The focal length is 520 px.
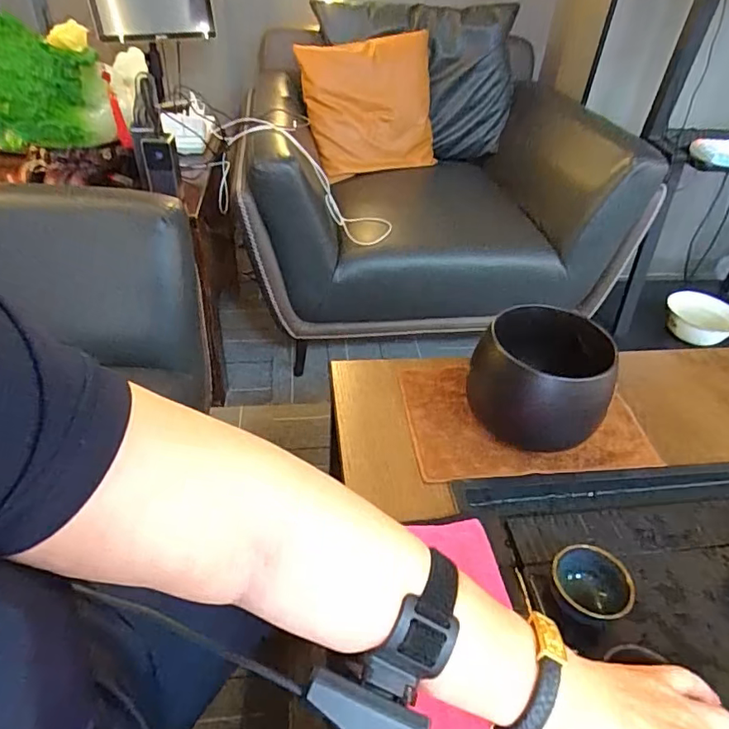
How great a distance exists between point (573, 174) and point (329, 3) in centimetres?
84.5

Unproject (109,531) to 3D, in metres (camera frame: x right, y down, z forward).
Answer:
(-0.103, 0.067, 0.209)

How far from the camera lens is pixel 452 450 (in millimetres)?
563

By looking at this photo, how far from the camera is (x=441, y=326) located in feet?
4.41

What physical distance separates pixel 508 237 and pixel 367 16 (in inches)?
28.87

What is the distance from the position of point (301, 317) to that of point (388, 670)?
1063 mm

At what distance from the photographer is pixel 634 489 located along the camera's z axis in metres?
0.56

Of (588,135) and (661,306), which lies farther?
(661,306)

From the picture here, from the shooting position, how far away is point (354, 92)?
4.666 feet

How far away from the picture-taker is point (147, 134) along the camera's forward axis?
3.208ft

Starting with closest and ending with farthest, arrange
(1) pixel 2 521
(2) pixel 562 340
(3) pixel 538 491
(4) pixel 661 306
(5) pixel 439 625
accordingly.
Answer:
1. (1) pixel 2 521
2. (5) pixel 439 625
3. (3) pixel 538 491
4. (2) pixel 562 340
5. (4) pixel 661 306

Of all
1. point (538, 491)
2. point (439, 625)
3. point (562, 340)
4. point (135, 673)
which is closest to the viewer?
point (439, 625)

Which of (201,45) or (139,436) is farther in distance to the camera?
(201,45)

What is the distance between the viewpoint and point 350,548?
27.6 cm

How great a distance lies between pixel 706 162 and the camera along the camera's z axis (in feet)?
4.24

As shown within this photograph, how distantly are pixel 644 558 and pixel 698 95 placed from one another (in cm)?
144.5

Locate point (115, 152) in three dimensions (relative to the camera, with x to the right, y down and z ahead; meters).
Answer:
(-0.502, -0.427, 1.044)

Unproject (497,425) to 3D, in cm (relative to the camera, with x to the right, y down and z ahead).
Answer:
(14.2, 6.5, 55.6)

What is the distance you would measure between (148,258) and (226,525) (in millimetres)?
734

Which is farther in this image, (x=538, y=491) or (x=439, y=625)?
(x=538, y=491)

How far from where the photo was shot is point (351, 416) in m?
0.60

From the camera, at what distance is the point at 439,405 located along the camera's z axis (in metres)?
0.62

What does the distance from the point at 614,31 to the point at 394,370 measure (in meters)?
1.70
